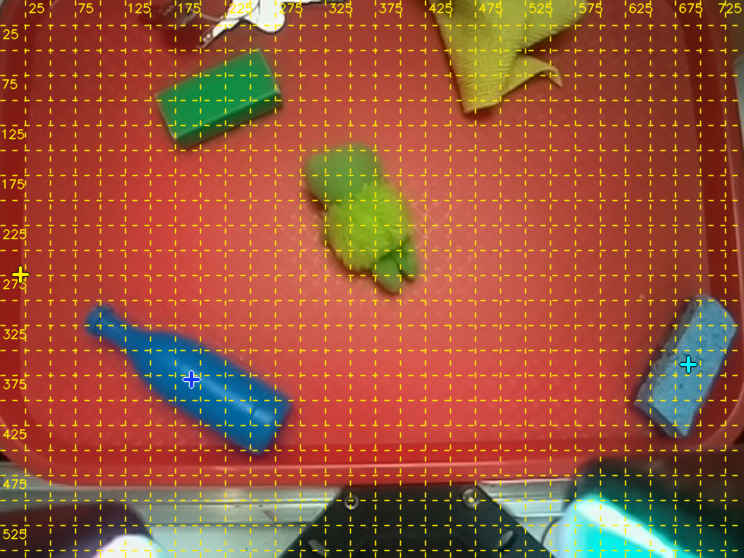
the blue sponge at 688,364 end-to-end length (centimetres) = 7.1
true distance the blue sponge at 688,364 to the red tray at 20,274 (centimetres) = 35.4
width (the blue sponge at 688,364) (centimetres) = 3.0
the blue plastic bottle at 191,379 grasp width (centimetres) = 3.2
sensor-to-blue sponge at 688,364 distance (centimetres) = 27.0
